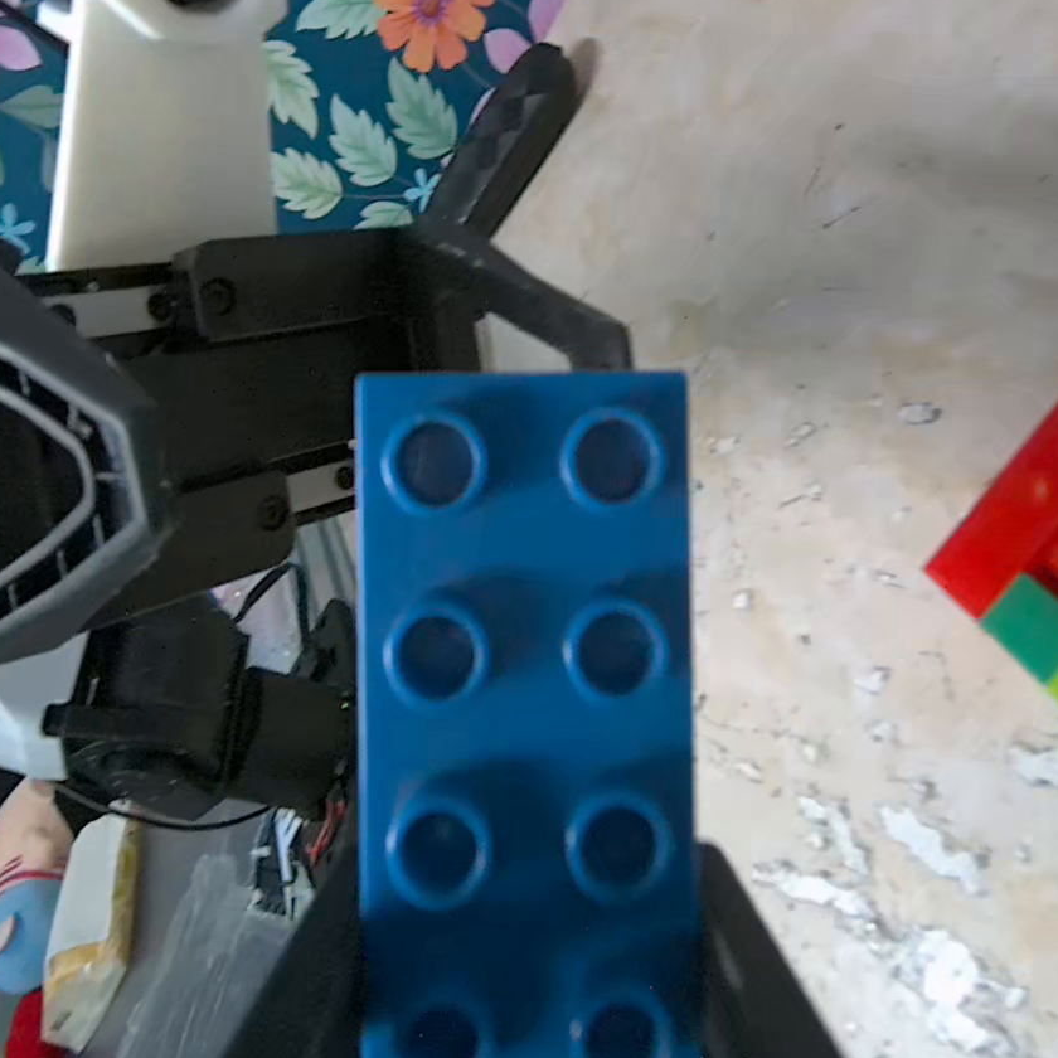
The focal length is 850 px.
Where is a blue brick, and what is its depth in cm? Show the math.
Pixel: (522, 719)
Endpoints: (358, 740), (692, 734)
Size in the image = sqrt((692 - 358)**2 + (740 - 734)**2) = 334 px
Real size ~ 3.1 cm
Depth = focal length * real size / size in the image = 850 * 3.1 / 334 = 7.9 cm
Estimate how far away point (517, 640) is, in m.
0.08
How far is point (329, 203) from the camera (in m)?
0.69
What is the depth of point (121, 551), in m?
0.11
